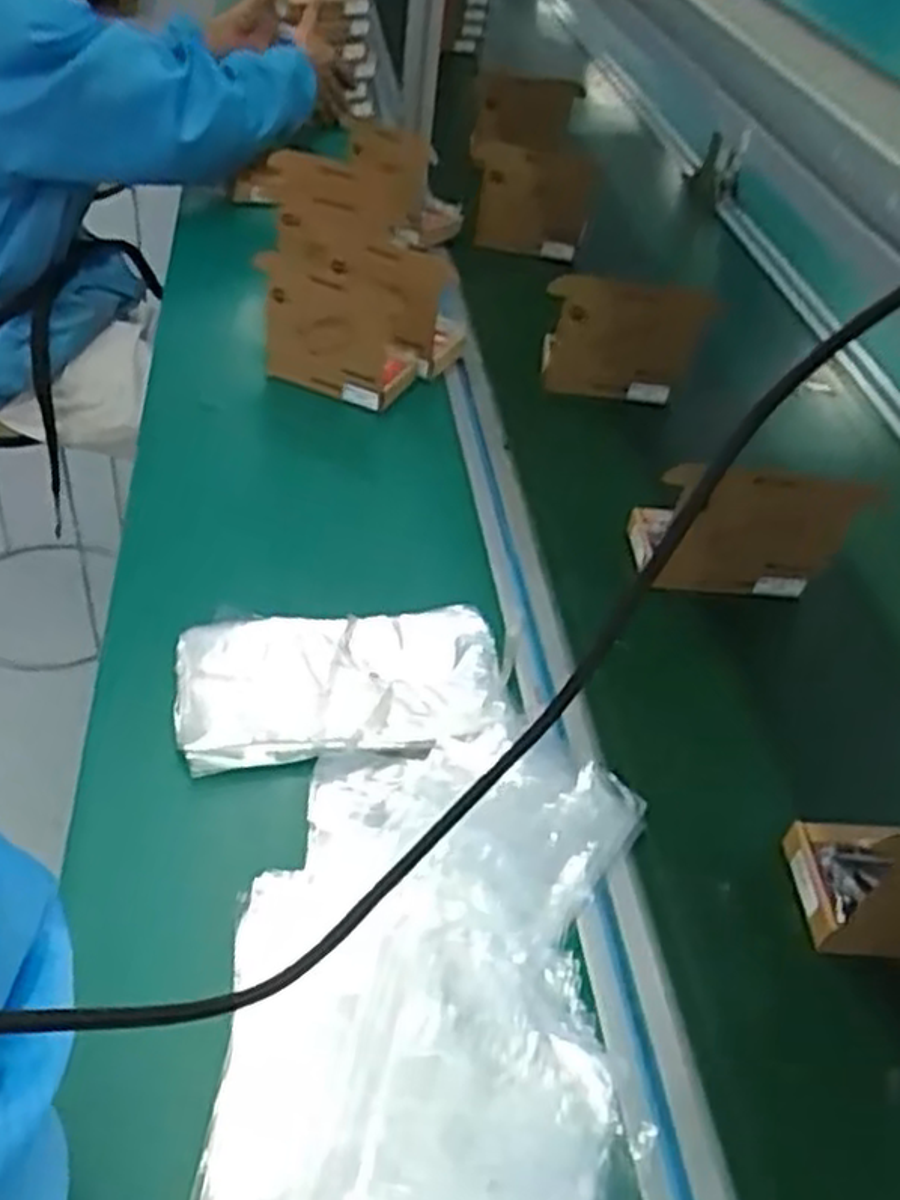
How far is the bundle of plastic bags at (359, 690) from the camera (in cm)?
68.6
